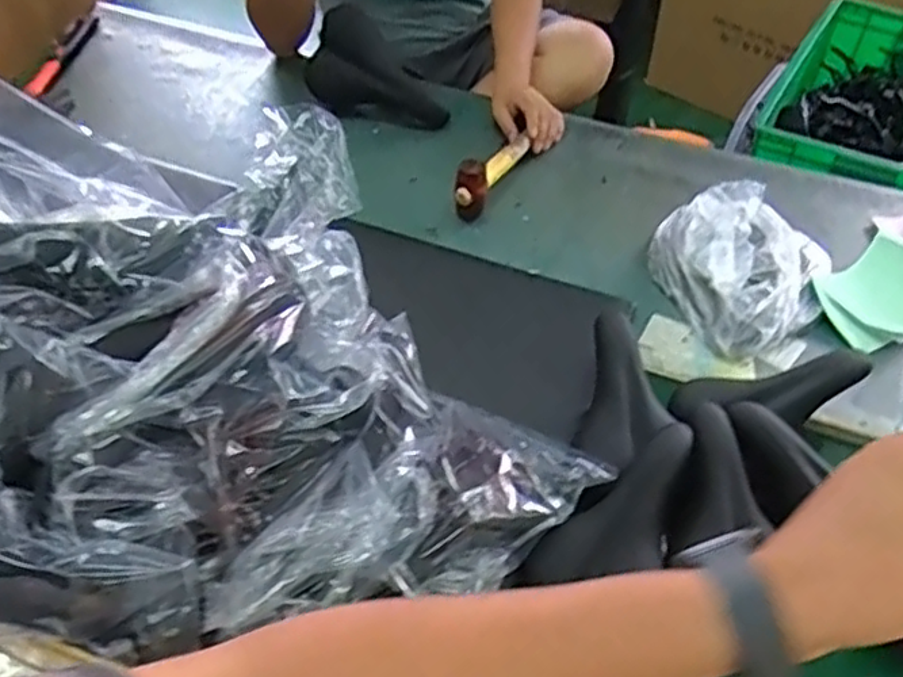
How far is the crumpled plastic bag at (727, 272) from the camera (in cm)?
120.2
